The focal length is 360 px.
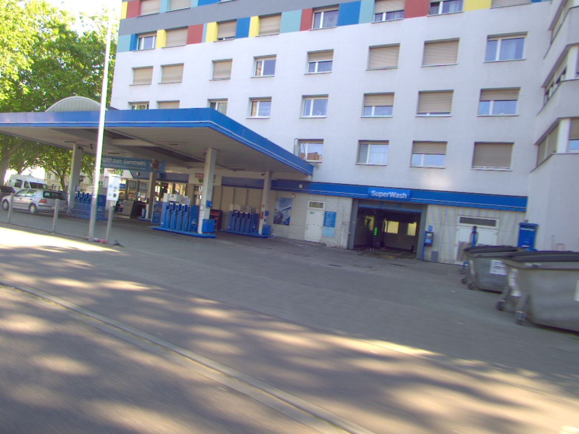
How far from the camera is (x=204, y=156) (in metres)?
20.5

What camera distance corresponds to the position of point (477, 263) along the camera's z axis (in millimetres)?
11087

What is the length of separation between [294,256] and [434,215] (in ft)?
32.0

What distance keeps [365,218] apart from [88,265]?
2255 centimetres

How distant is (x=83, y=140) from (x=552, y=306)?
22.7 m

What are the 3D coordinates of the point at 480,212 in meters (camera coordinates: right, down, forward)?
(10.30, -0.23, 19.40)

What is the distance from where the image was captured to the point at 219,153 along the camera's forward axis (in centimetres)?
1925

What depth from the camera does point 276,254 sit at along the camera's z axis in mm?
14934

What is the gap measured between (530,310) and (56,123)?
19.2 meters

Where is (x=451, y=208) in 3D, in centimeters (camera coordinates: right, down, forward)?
(898, -44, 1999)

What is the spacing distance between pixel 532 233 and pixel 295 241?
12.5 m

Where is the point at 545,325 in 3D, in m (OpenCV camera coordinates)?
(4.56, 1.87, 6.38)

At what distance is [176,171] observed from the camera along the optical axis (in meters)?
27.7

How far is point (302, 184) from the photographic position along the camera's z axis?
23392 millimetres

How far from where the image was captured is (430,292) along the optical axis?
31.1ft

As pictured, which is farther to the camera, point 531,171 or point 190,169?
point 190,169

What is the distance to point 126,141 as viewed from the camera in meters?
20.3

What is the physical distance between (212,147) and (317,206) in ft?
27.3

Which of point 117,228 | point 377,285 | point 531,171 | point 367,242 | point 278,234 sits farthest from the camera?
point 367,242

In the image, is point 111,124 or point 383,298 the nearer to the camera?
point 383,298

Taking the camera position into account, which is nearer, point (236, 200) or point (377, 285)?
point (377, 285)

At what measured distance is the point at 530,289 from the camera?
6.71 meters

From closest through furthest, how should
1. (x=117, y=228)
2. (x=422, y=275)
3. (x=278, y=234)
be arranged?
(x=422, y=275), (x=117, y=228), (x=278, y=234)
